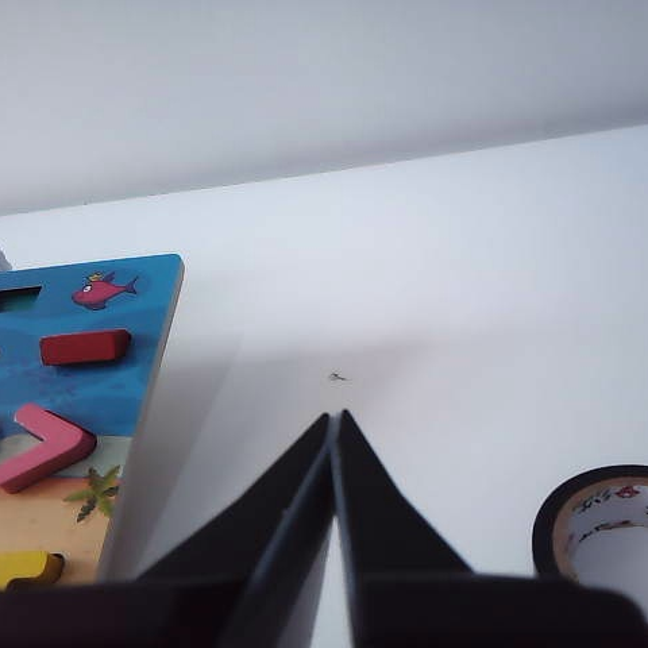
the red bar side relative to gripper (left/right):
left
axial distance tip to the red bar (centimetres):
10.7
